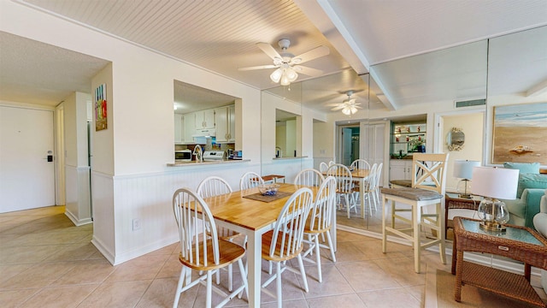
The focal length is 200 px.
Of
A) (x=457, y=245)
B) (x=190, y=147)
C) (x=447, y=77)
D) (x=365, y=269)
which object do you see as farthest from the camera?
(x=190, y=147)

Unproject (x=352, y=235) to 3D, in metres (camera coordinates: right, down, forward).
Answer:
(1.10, 1.14, 2.85)

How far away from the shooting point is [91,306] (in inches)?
61.5

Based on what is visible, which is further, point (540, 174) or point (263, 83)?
point (263, 83)

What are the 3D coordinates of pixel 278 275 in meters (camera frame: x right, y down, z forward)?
(0.03, 0.88, 1.49)

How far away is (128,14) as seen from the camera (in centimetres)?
179

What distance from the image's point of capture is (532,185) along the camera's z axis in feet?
6.81

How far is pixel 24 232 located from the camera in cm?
290

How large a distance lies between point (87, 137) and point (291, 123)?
11.7 ft

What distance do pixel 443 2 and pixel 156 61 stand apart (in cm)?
285

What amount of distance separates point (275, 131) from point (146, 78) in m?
2.37

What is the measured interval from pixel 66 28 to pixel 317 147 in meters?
3.41

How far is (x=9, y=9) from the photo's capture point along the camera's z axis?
1.59 metres

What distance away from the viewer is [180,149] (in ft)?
18.1

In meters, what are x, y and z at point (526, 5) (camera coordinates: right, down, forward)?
(2.01, -1.18, 1.62)

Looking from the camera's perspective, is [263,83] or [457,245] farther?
[263,83]

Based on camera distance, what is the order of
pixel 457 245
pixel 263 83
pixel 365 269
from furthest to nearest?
1. pixel 263 83
2. pixel 365 269
3. pixel 457 245

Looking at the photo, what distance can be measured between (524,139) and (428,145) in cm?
90

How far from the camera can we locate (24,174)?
13.0ft

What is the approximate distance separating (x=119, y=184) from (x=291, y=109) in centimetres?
303

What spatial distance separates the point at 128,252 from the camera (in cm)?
223

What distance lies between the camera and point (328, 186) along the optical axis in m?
2.07

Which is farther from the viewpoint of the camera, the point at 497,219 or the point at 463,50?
the point at 463,50
